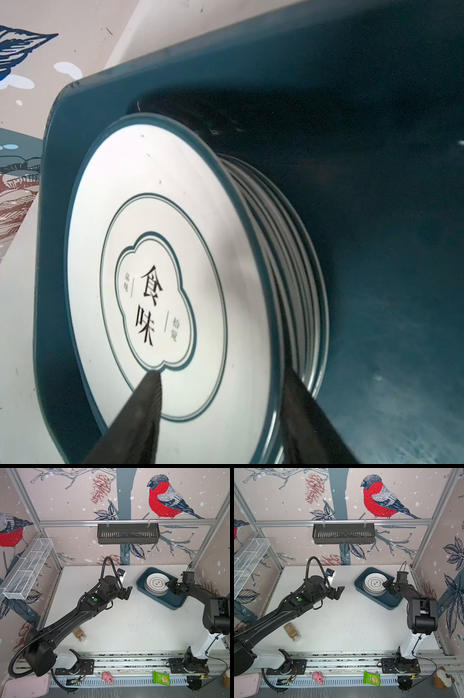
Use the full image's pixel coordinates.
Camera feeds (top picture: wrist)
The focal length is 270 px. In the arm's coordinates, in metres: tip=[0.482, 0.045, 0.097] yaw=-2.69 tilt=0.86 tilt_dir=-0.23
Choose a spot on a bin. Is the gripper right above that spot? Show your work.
Bin: at (462, 200)
Spot straight below the gripper: (244, 366)
Offset right in the picture ≈ 0.065 m
Offset up in the picture ≈ 0.061 m
Picture right, in the arm's axes = (cos(yaw), sin(yaw)) = (cos(-2.69), sin(-2.69)) = (-0.900, -0.436)
Picture up, in the arm's axes = (-sin(yaw), cos(yaw)) = (0.436, -0.900)
Move = offset right × picture right + offset up × picture up = 0.065 × (-0.900, -0.436) + 0.061 × (0.436, -0.900) = (-0.032, -0.083) m
New position = tip + move = (0.482, 0.045) + (-0.032, -0.083) = (0.450, -0.038) m
Distance to move = √((-0.032)² + (-0.083)²) = 0.089 m
Lined up (within 0.02 m)? 0.089 ≥ 0.02, so no
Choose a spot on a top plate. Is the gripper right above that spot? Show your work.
Top plate: at (170, 284)
Spot straight below the gripper: (244, 366)
Offset right in the picture ≈ -0.048 m
Offset up in the picture ≈ 0.025 m
Picture right, in the arm's axes = (cos(yaw), sin(yaw)) = (cos(-2.69), sin(-2.69)) = (-0.900, -0.436)
Picture up, in the arm's axes = (-sin(yaw), cos(yaw)) = (0.436, -0.900)
Move = offset right × picture right + offset up × picture up = -0.048 × (-0.900, -0.436) + 0.025 × (0.436, -0.900) = (0.054, -0.002) m
New position = tip + move = (0.482, 0.045) + (0.054, -0.002) = (0.536, 0.043) m
Distance to move = √(0.054² + (-0.002)²) = 0.054 m
Lined up (within 0.02 m)? 0.054 ≥ 0.02, so no
